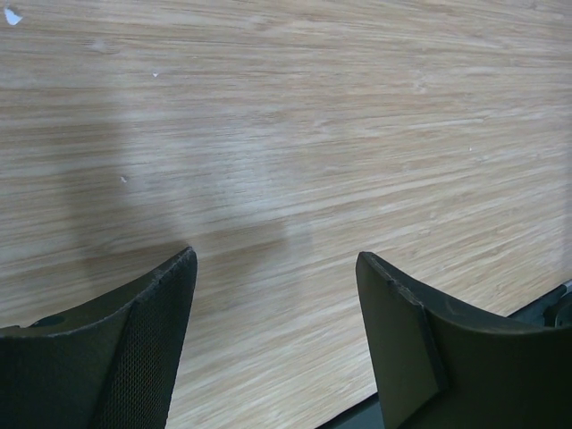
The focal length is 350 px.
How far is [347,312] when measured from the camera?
20.3cm

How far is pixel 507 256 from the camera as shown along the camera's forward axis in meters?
0.286

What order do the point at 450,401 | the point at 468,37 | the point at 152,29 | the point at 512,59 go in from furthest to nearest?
the point at 512,59 > the point at 468,37 > the point at 152,29 > the point at 450,401

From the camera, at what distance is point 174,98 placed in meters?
0.141

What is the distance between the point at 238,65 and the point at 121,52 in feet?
0.153

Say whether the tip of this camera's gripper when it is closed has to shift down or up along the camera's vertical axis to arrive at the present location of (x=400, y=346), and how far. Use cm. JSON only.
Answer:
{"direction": "down", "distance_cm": 1.8}

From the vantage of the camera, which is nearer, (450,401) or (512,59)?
(450,401)

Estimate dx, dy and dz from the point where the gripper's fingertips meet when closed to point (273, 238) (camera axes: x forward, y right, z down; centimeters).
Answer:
(2.3, -0.3, -0.8)

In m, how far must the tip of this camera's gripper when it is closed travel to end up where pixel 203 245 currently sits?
0.034

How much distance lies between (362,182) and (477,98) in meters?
0.117

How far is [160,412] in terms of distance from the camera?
0.105 metres

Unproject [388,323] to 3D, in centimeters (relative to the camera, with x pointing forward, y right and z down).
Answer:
(10.8, 3.1, 3.3)

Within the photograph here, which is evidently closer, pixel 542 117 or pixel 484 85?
pixel 484 85

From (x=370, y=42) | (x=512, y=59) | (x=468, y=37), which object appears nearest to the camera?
(x=370, y=42)

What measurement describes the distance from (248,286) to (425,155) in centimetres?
13.7

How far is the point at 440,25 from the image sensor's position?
0.212 m

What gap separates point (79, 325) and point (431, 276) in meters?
0.219

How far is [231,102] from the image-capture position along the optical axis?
152 mm

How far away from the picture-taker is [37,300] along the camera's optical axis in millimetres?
125

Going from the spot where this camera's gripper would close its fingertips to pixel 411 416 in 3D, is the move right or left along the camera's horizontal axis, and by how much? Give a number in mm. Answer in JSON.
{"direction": "right", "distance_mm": 36}

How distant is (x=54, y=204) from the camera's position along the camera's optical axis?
4.90 inches

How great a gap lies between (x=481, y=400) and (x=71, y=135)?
0.142m

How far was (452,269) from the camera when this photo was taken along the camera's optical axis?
250 mm

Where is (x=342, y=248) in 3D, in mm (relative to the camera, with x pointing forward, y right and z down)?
(195, 31, 18)

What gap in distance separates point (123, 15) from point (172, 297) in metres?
0.104

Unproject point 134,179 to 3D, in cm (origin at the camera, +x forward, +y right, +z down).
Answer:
(13.7, -6.0, -1.5)

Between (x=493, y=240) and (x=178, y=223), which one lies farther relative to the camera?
(x=493, y=240)
